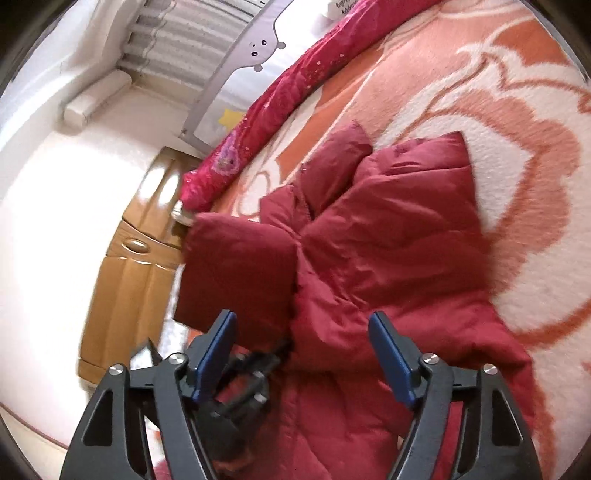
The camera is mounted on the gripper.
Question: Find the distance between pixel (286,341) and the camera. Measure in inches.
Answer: Looks like 8.5 in.

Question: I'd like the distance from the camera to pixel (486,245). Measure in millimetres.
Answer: Roughly 119 mm from the viewpoint.

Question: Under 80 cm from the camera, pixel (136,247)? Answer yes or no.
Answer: no

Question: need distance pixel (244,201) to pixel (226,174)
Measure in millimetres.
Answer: approx 354 mm

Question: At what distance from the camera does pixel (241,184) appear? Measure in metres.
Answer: It's about 0.880 m away.

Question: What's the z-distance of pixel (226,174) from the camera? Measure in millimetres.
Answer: Its depth is about 990 mm.

